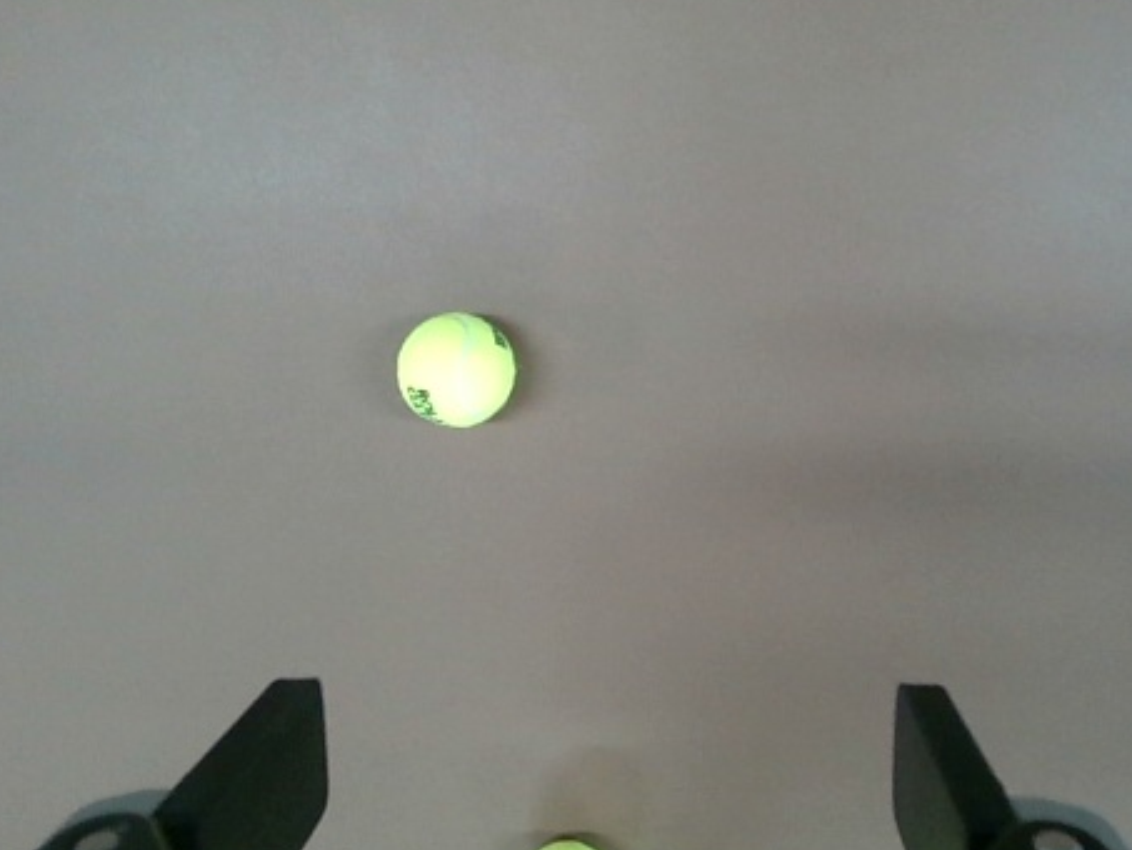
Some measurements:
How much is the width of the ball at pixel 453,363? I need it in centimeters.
6.9 cm

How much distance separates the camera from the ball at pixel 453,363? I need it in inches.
21.8 in

